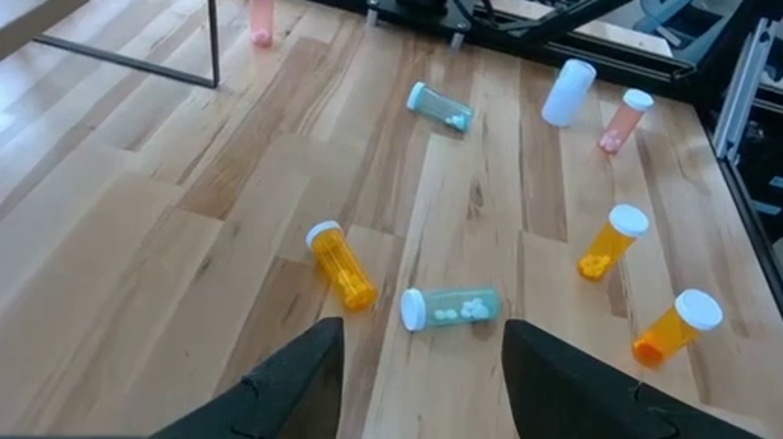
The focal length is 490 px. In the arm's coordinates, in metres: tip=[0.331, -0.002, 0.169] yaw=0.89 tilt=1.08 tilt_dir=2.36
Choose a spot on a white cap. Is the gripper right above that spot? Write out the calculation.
White cap: at (697, 307)
Where the gripper would land: below the image
Error right in the image ≈ 0.208 m
Error up in the image ≈ 0.121 m
Image right, in the arm's axes = (cos(yaw), sin(yaw)) = (cos(0.89), sin(0.89)) = (0.629, 0.777)
Image up, in the arm's axes = (-sin(yaw), cos(yaw)) = (-0.777, 0.629)
Move = error right · image right + error up · image up = 0.208 · (0.629, 0.777) + 0.121 · (-0.777, 0.629) = (0.037, 0.238) m
Goal = tip + move = (0.331, -0.002) + (0.037, 0.238) = (0.368, 0.236) m
Length of the move = √(0.037² + 0.238²) = 0.241 m
Lined up (within 0.02 m)? 0.241 ≥ 0.02, so no
